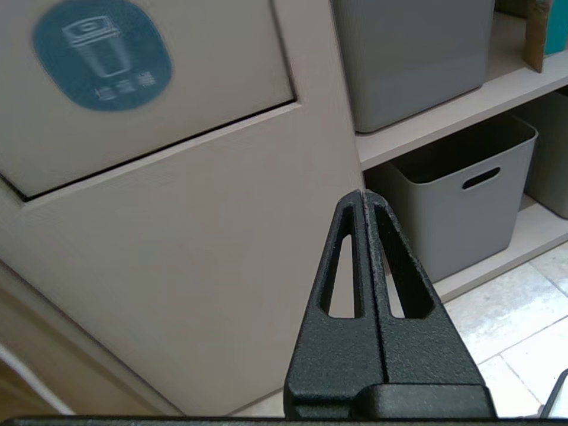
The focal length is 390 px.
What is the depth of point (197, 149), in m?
0.413
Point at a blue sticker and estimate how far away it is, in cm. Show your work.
Pixel: (103, 55)
Edge pixels: (56, 84), (151, 21)
Size in pixels = sqrt((151 - 56)**2 + (84 - 21)**2) = 114 px
True size ~ 10.2 cm
Depth = focal length * true size / size in pixels = 390 * 10.2 / 114 = 34.9 cm
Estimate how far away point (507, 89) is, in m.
0.605
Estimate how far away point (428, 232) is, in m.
0.720
